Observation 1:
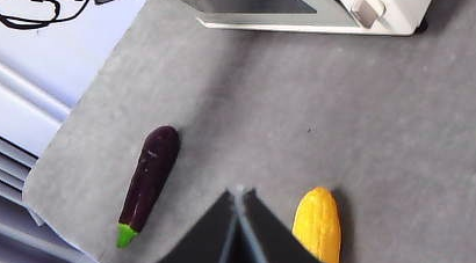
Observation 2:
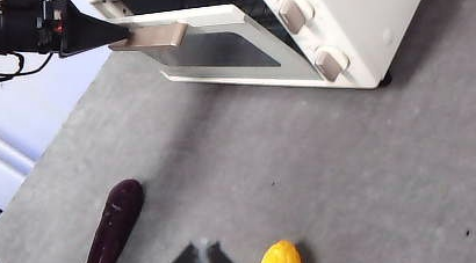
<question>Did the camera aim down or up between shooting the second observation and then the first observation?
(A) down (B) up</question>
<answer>(A) down</answer>
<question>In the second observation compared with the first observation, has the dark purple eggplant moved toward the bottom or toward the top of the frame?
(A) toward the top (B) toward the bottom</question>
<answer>(B) toward the bottom</answer>
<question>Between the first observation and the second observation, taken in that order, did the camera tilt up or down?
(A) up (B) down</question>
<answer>(A) up</answer>
